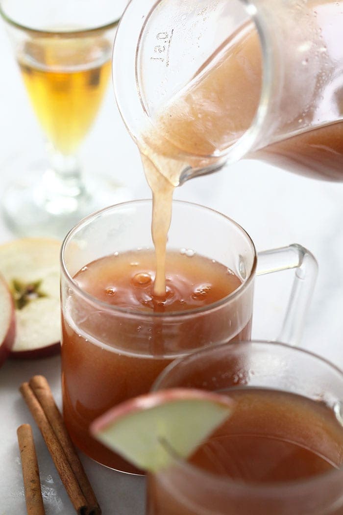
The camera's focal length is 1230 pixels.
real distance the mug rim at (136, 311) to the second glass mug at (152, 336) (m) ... 0.014
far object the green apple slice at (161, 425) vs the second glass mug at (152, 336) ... second glass mug
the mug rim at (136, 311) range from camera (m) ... 0.506
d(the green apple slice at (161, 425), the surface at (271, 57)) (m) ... 0.149
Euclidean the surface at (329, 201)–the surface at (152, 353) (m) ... 0.264
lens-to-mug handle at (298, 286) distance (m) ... 0.581
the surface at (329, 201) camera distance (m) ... 0.749
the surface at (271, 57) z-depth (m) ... 0.478
